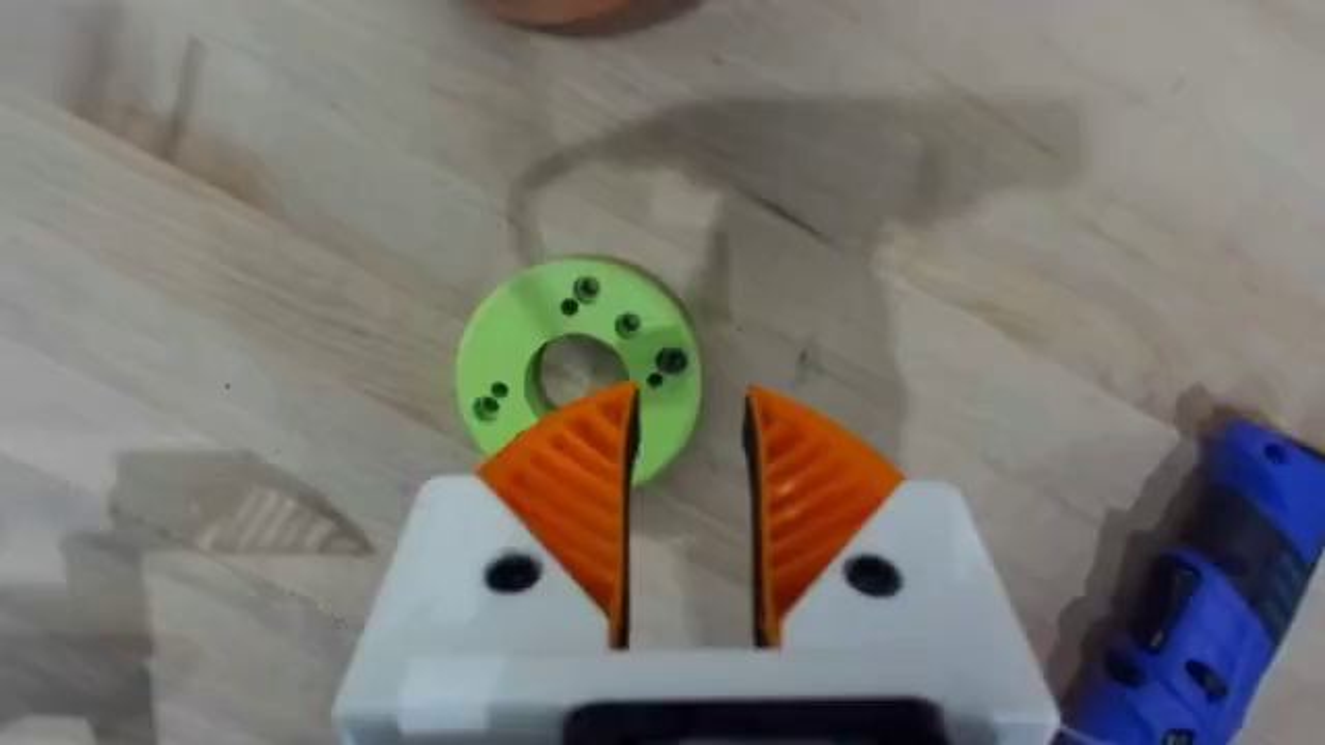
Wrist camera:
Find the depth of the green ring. 10.5 inches
